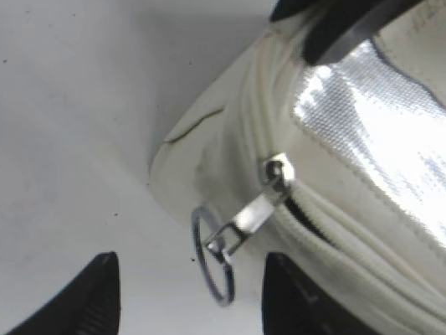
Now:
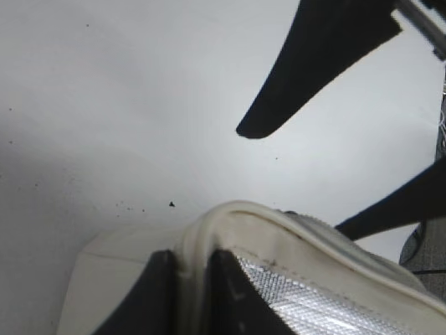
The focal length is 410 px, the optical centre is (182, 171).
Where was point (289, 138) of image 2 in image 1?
out of view
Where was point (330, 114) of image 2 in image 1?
out of view
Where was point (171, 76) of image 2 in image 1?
out of view
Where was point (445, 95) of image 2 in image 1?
out of view
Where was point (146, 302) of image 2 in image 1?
on the gripper
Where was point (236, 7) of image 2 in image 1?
out of view
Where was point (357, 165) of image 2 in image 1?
out of view
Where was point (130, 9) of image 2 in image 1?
out of view
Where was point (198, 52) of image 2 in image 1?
out of view
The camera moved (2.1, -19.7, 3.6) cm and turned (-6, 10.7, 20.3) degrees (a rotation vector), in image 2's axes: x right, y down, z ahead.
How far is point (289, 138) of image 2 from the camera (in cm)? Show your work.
In image 1: out of view, so can't triangulate
Depth ≈ 31.7 cm
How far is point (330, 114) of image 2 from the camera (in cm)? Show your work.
In image 1: out of view, so can't triangulate
Depth ≈ 33.6 cm
